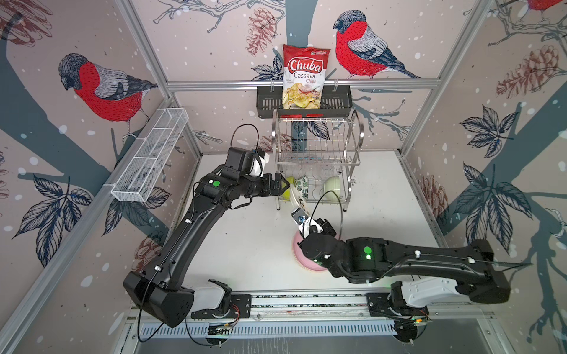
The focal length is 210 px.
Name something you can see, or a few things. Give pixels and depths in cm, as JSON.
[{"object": "red Chuba chips bag", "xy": [305, 69], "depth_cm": 84.4}, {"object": "white wire mesh shelf", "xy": [140, 170], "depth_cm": 74.8}]
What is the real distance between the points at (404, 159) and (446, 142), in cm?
34.7
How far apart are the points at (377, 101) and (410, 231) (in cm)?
61.8
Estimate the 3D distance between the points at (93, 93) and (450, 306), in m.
1.34
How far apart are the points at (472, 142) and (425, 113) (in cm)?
33.0
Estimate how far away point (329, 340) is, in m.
0.69
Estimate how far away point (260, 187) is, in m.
0.62
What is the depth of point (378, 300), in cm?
75.1
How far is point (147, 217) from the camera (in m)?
0.85
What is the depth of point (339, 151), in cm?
106.0
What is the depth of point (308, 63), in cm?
83.6
